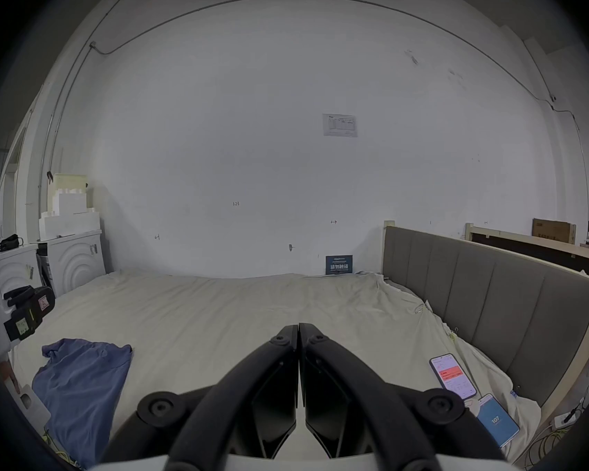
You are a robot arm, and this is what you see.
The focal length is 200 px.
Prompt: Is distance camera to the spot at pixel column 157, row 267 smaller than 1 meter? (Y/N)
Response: N

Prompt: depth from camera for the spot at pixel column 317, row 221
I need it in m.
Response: 1.201 meters

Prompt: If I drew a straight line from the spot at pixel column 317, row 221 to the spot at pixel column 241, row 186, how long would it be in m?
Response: 0.517 meters

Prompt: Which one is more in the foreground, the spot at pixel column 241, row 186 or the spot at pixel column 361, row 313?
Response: The spot at pixel column 361, row 313

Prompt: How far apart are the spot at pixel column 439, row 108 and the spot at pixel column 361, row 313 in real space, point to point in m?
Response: 1.664 meters

